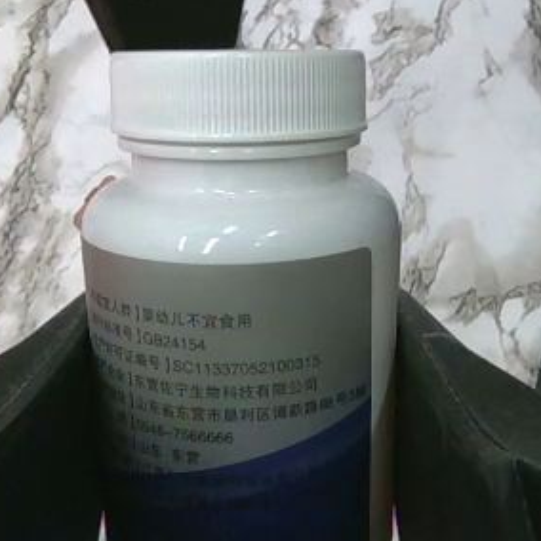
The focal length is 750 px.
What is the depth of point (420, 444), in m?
0.10
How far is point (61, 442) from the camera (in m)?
0.10
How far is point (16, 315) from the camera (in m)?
0.35
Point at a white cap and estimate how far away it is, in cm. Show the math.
Pixel: (172, 96)
Edges: (111, 97), (364, 97)
Size in pixels = 364 - 111 = 253 px
Physical size ~ 3.6 cm
Distance from the camera = focal length * physical size / size in pixels = 750 * 3.6 / 253 = 10.7 cm
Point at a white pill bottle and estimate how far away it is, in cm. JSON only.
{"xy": [244, 254], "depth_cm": 9.5}
